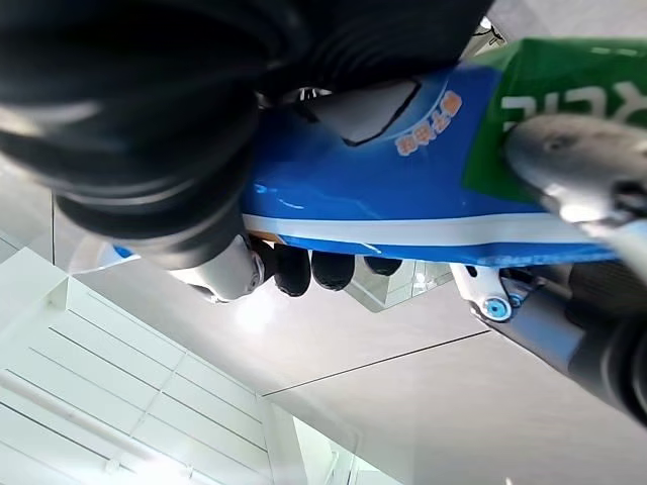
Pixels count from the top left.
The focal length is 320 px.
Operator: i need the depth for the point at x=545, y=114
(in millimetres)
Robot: About 69 mm from the camera.
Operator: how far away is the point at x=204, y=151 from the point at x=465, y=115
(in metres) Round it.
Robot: It comes to 0.06 m.
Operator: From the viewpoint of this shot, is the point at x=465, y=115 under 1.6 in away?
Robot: nope
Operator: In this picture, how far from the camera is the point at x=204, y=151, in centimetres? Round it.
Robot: 6 cm or so.
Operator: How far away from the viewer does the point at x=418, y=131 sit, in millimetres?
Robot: It's about 76 mm away.
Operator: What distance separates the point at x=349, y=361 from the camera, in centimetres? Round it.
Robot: 108 cm from the camera.
